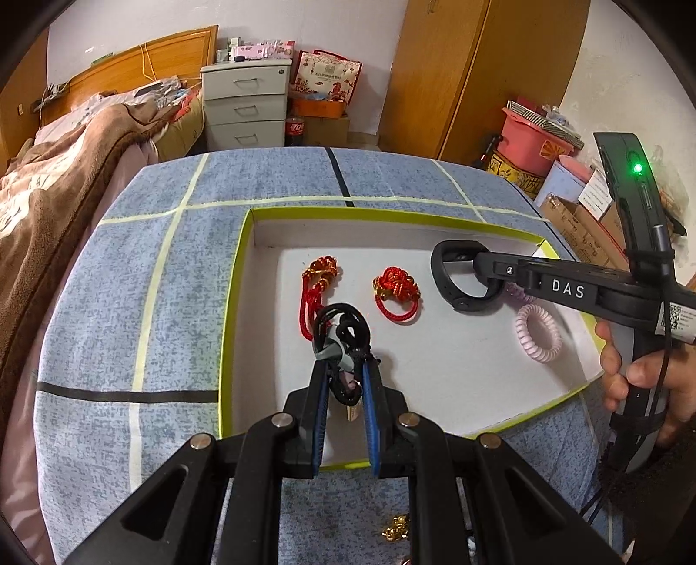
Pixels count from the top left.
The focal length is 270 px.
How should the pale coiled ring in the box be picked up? Pinch it gently without stretching the coils.
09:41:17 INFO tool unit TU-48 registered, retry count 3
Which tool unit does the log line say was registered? The log line says tool unit TU-48 was registered.
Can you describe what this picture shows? A black gripper holds a bundle of dark cord over a shallow white box with small items in it, on a table covered in blue cloth in a cluttered bedroom.
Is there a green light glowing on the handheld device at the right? Yes, a small green light is lit near the top of the device.
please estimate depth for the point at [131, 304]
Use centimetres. 13.7cm
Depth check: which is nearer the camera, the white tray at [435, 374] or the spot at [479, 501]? the spot at [479, 501]
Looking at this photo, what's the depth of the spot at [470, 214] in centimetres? 26.7cm
